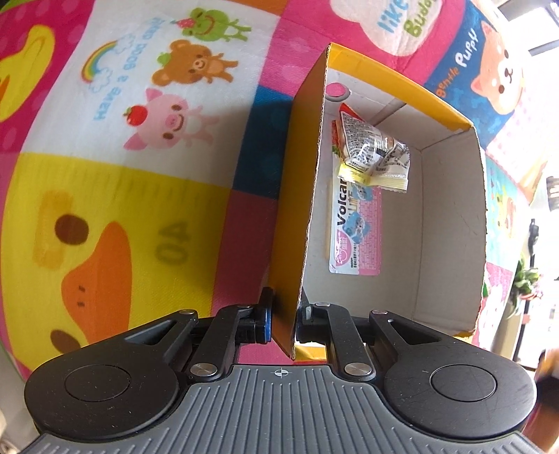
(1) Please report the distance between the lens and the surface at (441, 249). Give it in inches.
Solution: That's 7.7 in.
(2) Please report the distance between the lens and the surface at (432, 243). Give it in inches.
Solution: That's 8.1 in.
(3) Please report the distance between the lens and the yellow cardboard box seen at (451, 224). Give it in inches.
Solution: That's 7.5 in.
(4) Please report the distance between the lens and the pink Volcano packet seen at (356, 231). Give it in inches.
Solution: That's 7.7 in.
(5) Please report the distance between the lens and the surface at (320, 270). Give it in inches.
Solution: That's 7.3 in.
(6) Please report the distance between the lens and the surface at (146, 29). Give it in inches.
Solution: That's 6.5 in.
